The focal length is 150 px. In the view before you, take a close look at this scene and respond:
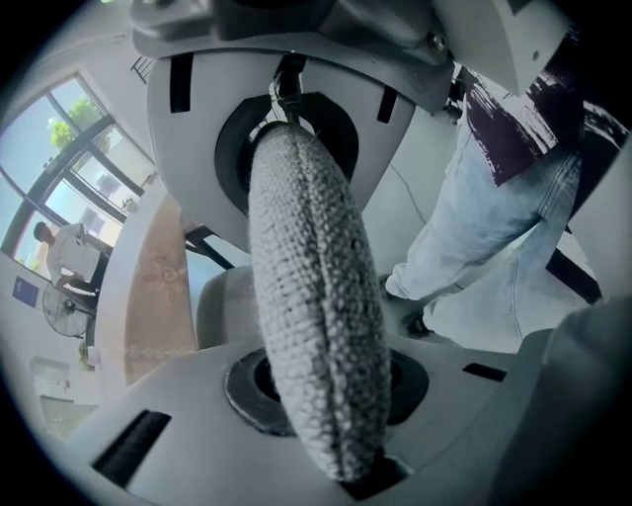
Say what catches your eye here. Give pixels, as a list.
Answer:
- chair (226, 314)
- tablecloth (159, 288)

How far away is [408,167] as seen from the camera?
113.7 cm

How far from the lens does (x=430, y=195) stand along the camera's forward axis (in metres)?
0.985

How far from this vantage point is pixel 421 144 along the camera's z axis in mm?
1229

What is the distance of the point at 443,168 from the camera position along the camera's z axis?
1.045m
